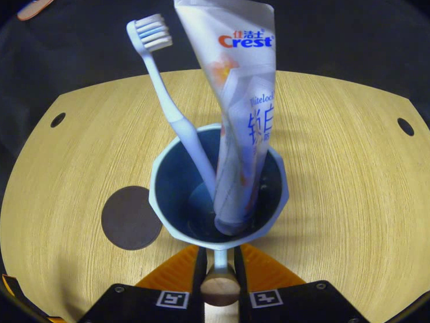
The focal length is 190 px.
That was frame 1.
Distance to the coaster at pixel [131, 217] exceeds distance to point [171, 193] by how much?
6.0 centimeters

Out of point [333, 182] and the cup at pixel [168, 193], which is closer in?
the cup at pixel [168, 193]

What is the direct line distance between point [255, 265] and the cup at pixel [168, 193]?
8.1 centimeters

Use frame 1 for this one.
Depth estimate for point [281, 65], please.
33.0 centimeters

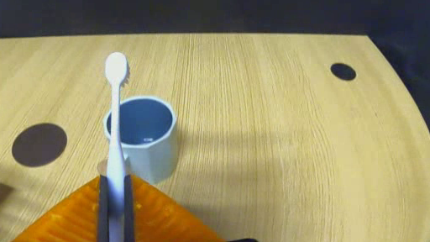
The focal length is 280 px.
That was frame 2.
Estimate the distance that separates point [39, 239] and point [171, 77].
41.4 centimeters

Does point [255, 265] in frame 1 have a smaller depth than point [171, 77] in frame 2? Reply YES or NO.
YES

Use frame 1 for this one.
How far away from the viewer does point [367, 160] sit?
20.3 centimeters

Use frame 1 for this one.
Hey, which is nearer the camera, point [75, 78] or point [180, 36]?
point [180, 36]

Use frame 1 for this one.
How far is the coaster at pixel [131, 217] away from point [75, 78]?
49.3 centimeters

